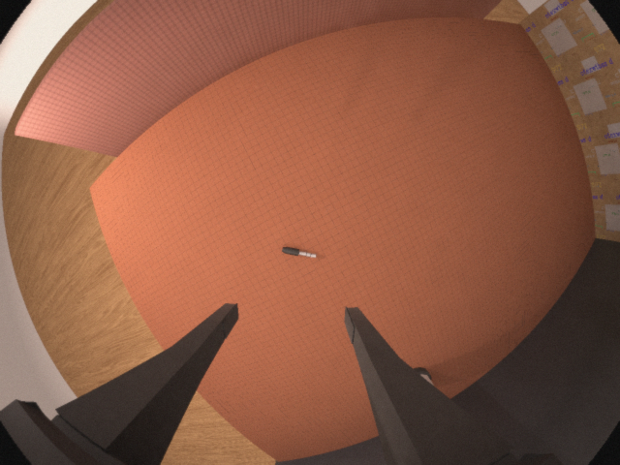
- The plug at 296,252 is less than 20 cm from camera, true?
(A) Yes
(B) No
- B
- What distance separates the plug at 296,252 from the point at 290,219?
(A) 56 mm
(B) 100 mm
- A
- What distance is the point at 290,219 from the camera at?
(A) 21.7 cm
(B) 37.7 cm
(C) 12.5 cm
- B
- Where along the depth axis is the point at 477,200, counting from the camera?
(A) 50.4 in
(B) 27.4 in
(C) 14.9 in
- C
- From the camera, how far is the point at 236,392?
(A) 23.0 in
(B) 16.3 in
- B
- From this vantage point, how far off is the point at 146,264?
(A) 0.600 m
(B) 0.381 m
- B
